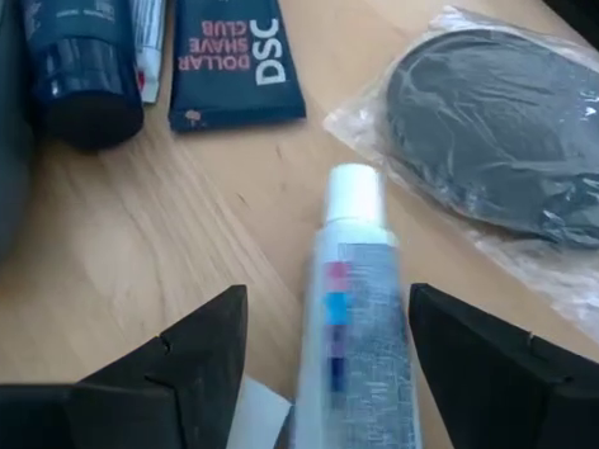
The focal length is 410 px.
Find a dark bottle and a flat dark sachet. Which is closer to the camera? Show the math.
Dark bottle: at (80, 57), depth: about 11.3 cm
Flat dark sachet: at (229, 57), depth: about 14.0 cm
Comparison: 11.3 < 14.0
Closer to the camera: dark bottle
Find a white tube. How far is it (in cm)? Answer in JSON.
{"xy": [359, 322], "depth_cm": 9.6}
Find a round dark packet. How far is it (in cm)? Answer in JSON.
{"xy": [524, 145], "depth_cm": 13.3}
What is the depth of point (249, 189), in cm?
13.3
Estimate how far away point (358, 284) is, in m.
0.10
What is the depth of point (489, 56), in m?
0.15
